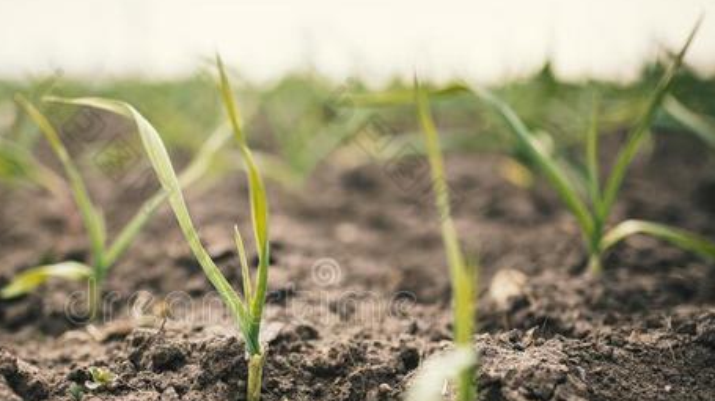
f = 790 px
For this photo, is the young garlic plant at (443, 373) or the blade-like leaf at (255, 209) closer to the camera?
The young garlic plant.
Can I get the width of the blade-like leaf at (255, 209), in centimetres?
0.7 centimetres.
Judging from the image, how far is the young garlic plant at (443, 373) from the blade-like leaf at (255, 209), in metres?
0.115 metres.
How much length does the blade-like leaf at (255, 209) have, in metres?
0.120 metres.
